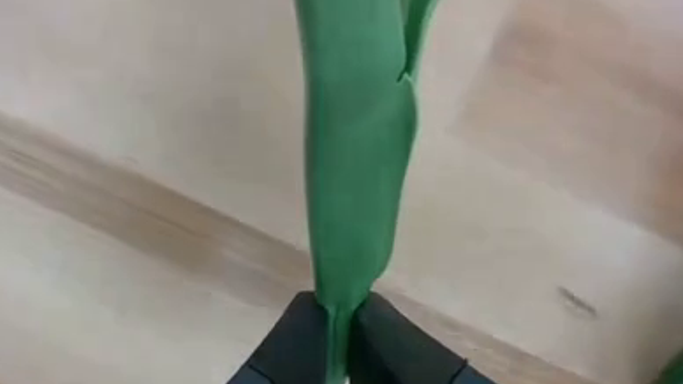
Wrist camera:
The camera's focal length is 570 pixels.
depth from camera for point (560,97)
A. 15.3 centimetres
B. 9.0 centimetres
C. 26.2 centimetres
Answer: A.
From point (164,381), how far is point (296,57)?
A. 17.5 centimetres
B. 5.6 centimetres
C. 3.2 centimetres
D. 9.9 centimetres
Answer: D.
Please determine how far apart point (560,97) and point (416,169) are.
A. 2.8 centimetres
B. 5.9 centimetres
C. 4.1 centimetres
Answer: C.
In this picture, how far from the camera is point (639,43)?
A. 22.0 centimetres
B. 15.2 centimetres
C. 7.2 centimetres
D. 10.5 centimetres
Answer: B.
